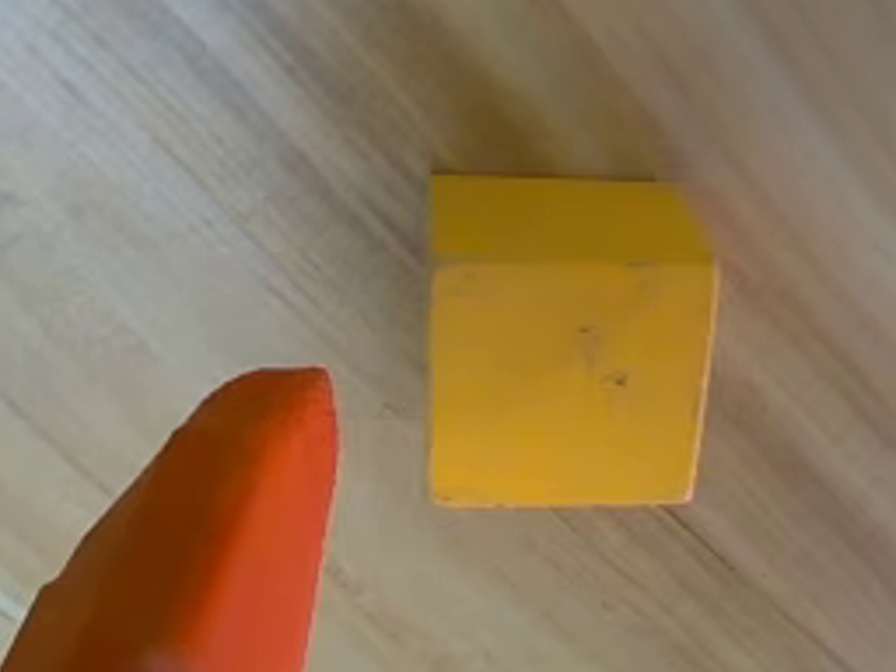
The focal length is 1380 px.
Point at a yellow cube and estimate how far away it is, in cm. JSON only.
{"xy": [565, 344], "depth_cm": 19.2}
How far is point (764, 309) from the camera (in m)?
0.240
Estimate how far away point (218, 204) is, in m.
0.215
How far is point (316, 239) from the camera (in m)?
0.220
